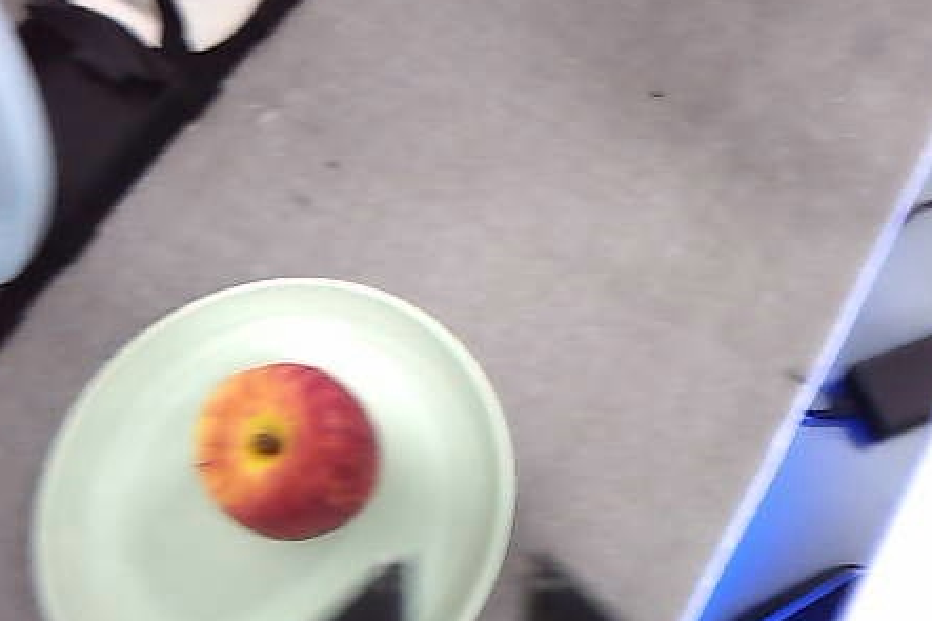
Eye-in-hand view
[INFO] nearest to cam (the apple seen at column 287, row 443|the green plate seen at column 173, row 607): apple
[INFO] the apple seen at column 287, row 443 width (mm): 62
